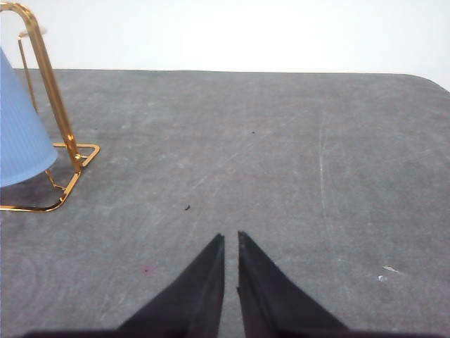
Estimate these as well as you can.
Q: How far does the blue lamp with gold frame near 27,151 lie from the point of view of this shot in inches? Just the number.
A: 11.0
